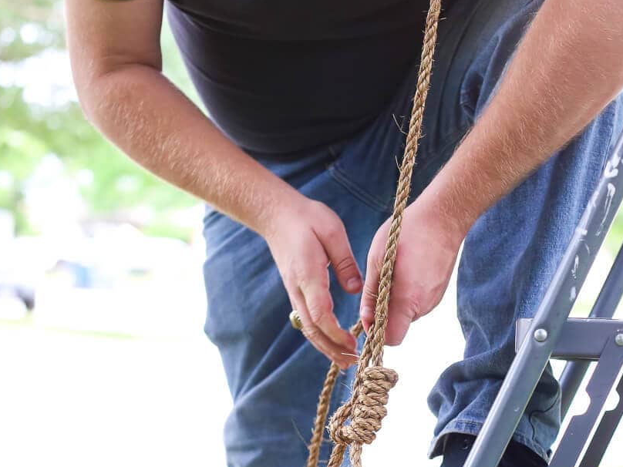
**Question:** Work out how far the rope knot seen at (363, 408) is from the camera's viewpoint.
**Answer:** 175 cm

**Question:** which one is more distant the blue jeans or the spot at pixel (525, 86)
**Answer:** the blue jeans

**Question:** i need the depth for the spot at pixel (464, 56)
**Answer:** 200 cm

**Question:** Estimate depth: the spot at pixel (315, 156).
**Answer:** 226 cm

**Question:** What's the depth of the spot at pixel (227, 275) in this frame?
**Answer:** 231 cm

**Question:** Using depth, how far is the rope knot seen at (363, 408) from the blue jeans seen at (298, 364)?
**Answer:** 51 cm

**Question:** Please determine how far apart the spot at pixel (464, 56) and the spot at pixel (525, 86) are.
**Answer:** 27 cm

